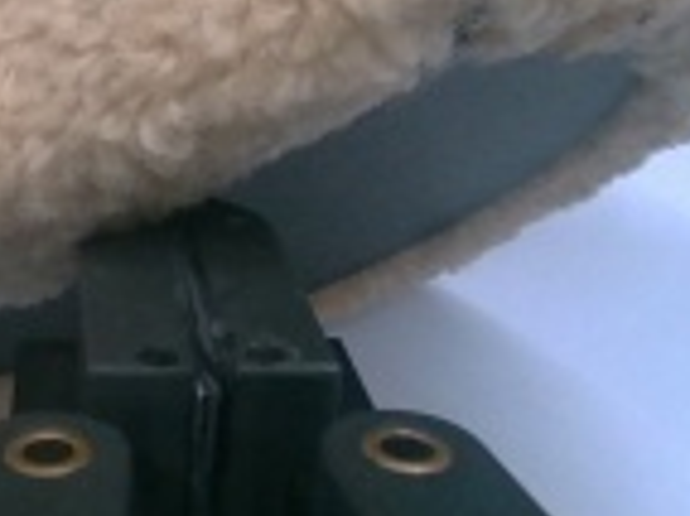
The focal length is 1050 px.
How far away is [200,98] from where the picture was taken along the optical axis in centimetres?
8.9

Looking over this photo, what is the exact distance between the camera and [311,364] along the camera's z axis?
0.081 m

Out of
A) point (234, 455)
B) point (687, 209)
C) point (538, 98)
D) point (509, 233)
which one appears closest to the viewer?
point (234, 455)

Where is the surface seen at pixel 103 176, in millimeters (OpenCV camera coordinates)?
(-21, -7, 90)

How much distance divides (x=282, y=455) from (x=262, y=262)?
0.019 meters

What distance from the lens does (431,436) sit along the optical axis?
3.03 inches

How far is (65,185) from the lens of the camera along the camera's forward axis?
0.290 ft

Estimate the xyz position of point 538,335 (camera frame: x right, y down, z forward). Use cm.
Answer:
(3.4, 1.4, 21.4)

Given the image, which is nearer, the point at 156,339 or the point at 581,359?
the point at 156,339

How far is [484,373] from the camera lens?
0.679ft

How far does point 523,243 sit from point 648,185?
3.3cm

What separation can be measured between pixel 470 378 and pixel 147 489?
131mm

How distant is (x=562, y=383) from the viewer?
0.209 m

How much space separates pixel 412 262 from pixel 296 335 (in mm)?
109

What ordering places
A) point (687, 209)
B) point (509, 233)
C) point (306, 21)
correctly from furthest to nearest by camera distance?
point (687, 209) > point (509, 233) > point (306, 21)

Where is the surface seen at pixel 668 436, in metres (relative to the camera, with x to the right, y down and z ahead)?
(0.055, 0.031, 0.207)

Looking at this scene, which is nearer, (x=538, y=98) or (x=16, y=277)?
(x=16, y=277)

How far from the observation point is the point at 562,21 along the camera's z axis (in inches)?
3.89

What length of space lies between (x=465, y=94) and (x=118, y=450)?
0.067 meters

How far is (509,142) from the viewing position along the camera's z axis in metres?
0.157

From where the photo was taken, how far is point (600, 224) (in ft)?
0.764

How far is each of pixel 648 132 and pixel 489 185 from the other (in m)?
0.028
